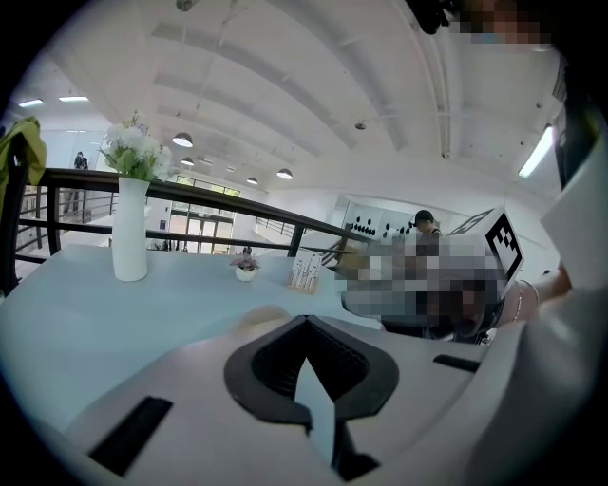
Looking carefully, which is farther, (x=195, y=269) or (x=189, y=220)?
(x=189, y=220)

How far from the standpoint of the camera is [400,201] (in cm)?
296.1

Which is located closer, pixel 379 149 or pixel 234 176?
pixel 379 149

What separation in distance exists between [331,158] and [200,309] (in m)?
5.26

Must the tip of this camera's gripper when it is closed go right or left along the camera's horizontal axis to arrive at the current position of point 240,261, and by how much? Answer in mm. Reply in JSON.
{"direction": "left", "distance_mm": 198}

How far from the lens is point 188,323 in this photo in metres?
0.21

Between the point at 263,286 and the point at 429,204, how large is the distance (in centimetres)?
360.7

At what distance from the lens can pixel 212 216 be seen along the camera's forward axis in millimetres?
5991

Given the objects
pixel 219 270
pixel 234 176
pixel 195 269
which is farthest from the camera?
pixel 234 176

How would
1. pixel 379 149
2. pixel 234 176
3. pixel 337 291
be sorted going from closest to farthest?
pixel 337 291, pixel 379 149, pixel 234 176

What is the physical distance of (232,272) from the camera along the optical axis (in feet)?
1.52

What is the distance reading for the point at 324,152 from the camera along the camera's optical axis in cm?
446.5

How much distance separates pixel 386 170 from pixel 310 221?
11.311ft

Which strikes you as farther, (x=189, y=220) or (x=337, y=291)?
(x=189, y=220)

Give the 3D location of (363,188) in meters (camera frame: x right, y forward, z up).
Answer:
(1.572, 3.539, 1.492)

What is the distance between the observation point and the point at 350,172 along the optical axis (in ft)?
12.66

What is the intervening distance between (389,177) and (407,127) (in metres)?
1.25

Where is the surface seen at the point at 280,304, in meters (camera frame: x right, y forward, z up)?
(-0.066, 0.381, -0.168)

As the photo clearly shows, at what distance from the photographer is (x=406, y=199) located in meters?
2.80

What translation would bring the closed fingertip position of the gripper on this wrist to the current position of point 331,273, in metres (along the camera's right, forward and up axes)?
(0.144, 0.694, -0.117)

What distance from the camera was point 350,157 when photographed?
391.7 centimetres

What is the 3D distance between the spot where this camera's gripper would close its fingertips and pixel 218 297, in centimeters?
31.6

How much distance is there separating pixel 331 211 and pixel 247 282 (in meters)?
4.55

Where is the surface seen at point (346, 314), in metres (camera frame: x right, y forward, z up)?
(0.130, 0.413, -0.221)

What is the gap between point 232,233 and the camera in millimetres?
6458

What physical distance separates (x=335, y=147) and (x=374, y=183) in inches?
73.24

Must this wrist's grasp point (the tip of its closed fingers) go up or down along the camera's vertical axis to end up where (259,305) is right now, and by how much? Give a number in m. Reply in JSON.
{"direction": "down", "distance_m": 0.105}
